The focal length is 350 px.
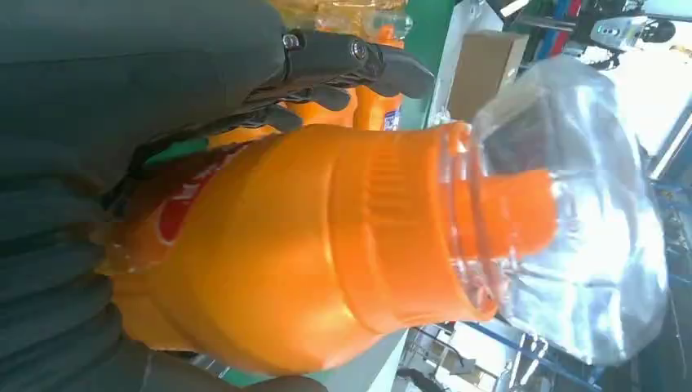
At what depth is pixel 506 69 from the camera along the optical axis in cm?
83.2

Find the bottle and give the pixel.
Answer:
(326, 246)
